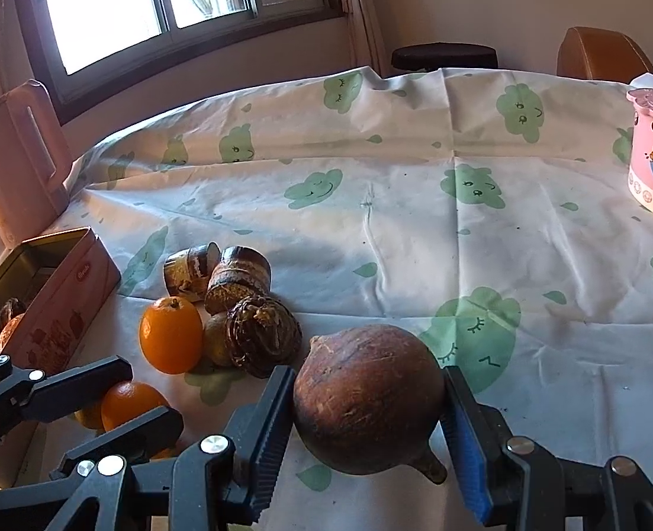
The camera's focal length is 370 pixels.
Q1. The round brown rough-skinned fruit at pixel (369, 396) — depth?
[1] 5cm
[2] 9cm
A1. [2]

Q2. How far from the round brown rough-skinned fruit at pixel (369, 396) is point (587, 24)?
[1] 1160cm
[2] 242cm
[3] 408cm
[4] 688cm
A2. [2]

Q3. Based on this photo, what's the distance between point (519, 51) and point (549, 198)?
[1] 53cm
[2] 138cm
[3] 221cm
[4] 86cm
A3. [3]

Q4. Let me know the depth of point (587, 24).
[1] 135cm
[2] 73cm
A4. [1]

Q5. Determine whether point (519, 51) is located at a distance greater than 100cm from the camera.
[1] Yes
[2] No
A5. [1]

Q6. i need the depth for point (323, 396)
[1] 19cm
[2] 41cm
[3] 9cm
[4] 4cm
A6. [3]

